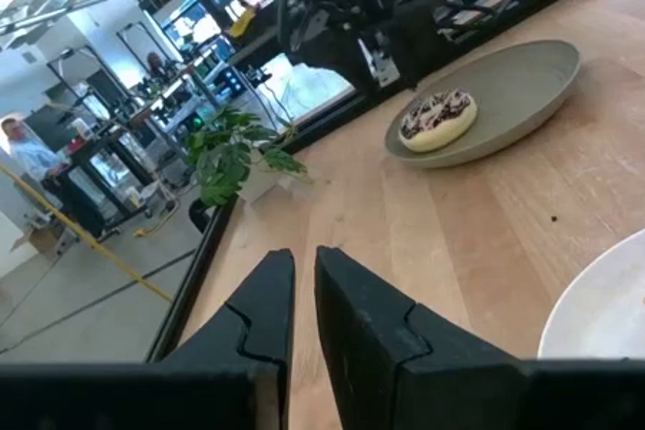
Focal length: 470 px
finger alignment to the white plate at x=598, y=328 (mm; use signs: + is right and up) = (158, -91)
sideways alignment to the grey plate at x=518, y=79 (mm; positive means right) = 250
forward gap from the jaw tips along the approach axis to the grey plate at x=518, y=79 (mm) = 370
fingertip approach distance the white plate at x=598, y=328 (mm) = 91
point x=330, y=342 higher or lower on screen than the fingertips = lower
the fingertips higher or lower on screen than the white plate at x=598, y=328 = higher
